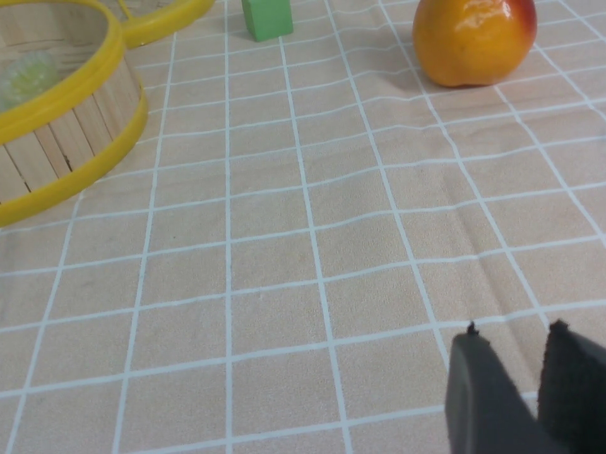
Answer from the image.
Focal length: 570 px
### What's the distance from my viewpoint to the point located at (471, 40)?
36.8 cm

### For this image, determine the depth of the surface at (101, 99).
37.1 cm

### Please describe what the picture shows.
The picture shows a dark gripper over a light surface with a white grid pattern, with a few colourful objects placed towards the far side.

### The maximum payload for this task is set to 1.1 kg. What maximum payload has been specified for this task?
1.1 kg

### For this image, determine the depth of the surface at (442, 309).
27.1 cm

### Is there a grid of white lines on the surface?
Yes, there is.

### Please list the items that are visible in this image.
The image shows a yellow-rimmed slatted container, a green block-shaped object, a round red and yellow fruit-like object, a checked surface and dark gripper fingers.

